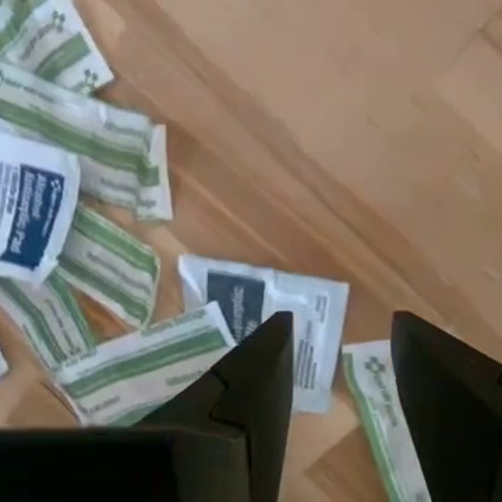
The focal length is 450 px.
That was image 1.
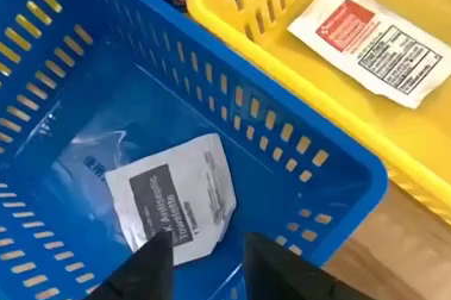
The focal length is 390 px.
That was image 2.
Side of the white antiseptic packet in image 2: right.
